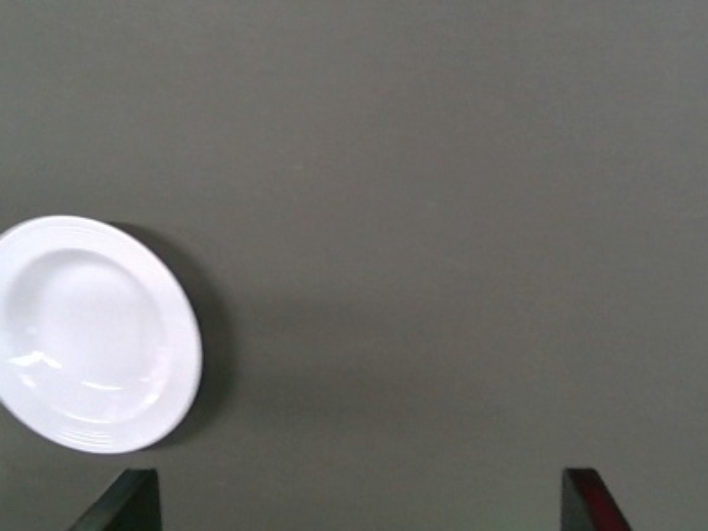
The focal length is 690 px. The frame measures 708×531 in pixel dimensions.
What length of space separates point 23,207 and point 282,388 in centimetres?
28.5

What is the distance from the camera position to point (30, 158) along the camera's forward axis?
617mm

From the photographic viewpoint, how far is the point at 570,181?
517 millimetres

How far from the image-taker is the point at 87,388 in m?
0.649

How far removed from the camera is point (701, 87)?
18.85 inches

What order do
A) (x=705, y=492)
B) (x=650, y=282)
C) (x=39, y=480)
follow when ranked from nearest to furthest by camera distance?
(x=650, y=282) < (x=705, y=492) < (x=39, y=480)

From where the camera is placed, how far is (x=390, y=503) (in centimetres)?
62.7

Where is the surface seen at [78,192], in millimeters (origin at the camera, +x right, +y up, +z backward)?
(-242, 65, -615)

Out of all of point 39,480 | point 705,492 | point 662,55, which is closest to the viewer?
point 662,55

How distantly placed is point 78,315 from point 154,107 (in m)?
0.206

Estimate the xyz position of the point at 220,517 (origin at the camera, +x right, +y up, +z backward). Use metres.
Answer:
(-0.128, -0.243, -0.673)

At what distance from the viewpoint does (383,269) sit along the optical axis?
1.869 ft

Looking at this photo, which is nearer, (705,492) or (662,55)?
(662,55)

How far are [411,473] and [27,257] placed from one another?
0.386 meters

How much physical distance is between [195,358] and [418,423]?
0.200 m

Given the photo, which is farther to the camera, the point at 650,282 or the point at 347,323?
the point at 347,323

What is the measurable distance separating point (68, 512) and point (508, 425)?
456 millimetres

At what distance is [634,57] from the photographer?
484 millimetres

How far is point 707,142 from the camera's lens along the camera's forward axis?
48.8 centimetres

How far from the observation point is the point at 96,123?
0.594 metres

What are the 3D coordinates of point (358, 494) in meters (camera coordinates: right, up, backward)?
(0.005, -0.210, -0.632)

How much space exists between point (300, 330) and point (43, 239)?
232 millimetres

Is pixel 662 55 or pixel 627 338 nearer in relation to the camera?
pixel 662 55
